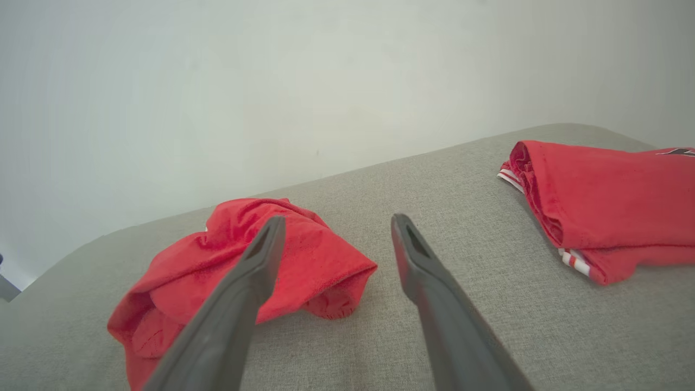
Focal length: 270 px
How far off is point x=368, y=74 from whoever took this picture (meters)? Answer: Estimated at 0.527 m.
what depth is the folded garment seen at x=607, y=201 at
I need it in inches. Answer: Depth: 8.0 in.
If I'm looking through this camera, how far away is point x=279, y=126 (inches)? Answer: I'd say 23.0 in.
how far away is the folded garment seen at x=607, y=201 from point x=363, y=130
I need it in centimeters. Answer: The distance is about 45.3 cm.
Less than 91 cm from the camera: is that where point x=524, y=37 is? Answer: Yes.
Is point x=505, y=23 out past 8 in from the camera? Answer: Yes.
